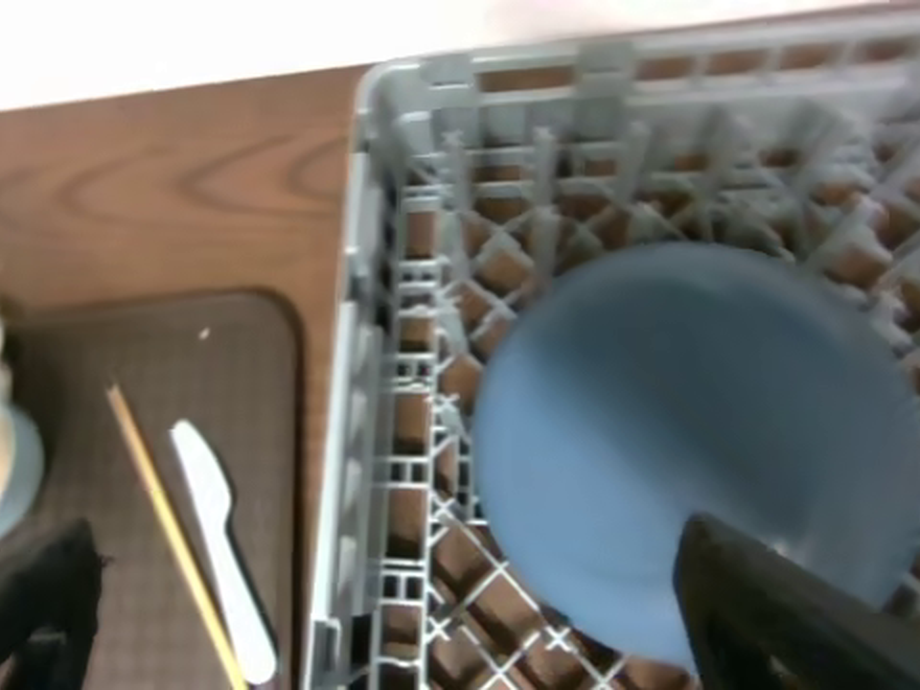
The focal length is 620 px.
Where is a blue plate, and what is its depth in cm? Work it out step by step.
Position in the image: (687, 441)
Edge pixels: (491, 522), (904, 373)
Apparent size = sqrt((904 - 491)**2 + (522 - 373)**2) = 439 px
Actual size ~ 18.0 cm
Depth = focal length * actual size / apparent size = 620 * 18.0 / 439 = 25.4 cm
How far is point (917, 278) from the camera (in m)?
0.371
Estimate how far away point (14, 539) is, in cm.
43.3
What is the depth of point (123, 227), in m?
0.516
